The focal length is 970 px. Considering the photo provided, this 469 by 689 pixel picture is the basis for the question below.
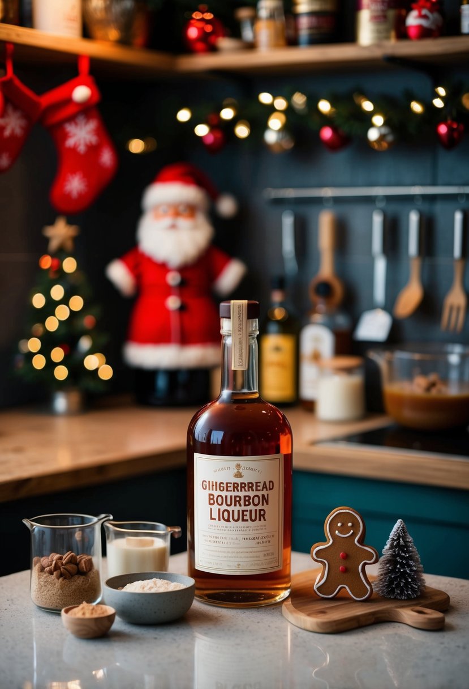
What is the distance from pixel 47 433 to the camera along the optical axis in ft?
6.90

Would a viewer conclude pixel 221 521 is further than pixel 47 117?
No

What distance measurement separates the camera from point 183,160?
275 centimetres

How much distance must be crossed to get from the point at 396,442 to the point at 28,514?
77 centimetres

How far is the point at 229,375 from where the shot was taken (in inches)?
39.8

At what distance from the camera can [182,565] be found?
1.17 meters

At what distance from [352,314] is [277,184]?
404 mm

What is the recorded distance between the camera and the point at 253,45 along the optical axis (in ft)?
7.67

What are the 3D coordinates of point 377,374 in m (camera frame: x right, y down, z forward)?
(0.36, 0.08, 2.46)

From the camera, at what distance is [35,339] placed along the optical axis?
91.0 inches

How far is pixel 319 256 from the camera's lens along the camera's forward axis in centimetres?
253

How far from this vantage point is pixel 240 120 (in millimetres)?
2465

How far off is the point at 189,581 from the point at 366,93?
1694mm

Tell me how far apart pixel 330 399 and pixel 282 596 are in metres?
1.28

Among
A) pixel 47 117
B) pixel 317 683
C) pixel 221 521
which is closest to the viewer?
pixel 317 683

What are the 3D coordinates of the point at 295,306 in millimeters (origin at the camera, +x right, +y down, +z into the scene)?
(161, -101, 2566)

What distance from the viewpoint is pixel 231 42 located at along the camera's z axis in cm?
230

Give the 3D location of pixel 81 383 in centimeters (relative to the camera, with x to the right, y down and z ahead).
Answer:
(-37, 9, 235)

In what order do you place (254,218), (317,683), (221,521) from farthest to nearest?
(254,218) → (221,521) → (317,683)

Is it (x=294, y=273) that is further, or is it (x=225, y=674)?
(x=294, y=273)

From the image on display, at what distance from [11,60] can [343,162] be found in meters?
0.88

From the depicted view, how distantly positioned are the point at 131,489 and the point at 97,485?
10 centimetres

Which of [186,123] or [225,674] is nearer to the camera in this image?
[225,674]
